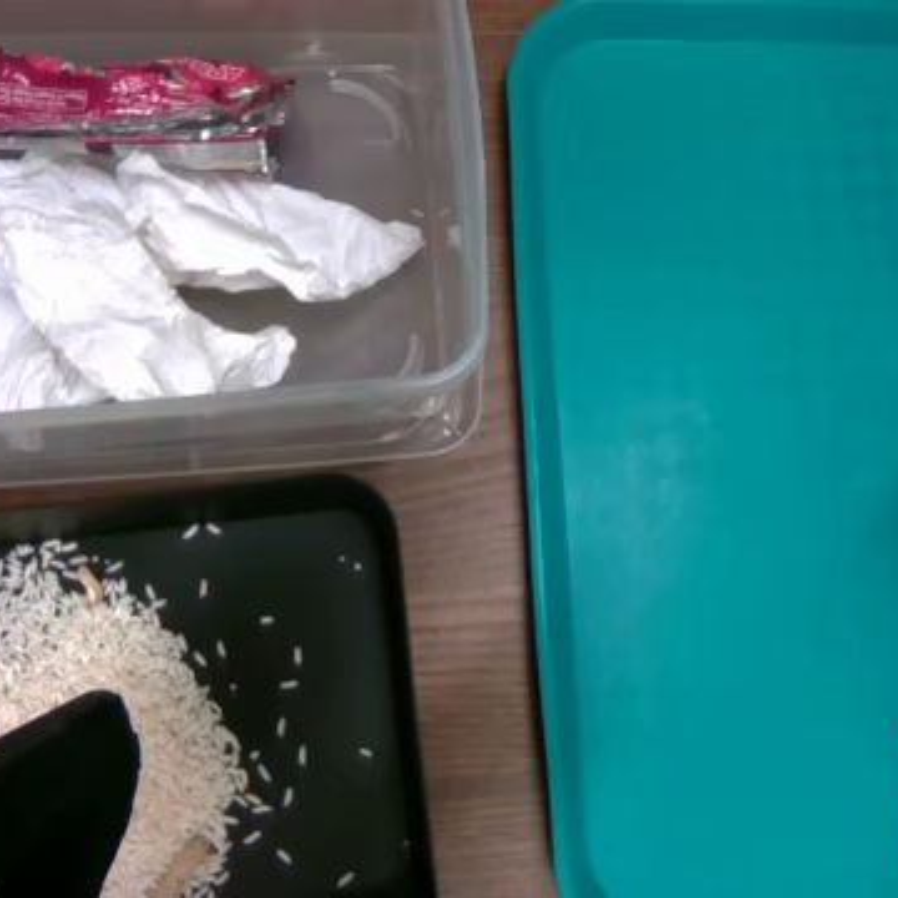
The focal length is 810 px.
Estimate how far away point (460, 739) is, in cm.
32.1
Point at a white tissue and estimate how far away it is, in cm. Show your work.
Pixel: (238, 233)
Edge pixels: (129, 212), (398, 267)
Apparent size = √((398 - 129)² + (267 - 212)²) = 275 px
Actual size ≈ 9.8 cm
Depth = focal length · actual size / apparent size = 810 · 9.8 / 275 = 28.9 cm
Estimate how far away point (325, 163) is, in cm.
35.0
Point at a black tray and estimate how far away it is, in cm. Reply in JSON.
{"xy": [300, 564], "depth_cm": 32.3}
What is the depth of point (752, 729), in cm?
33.1
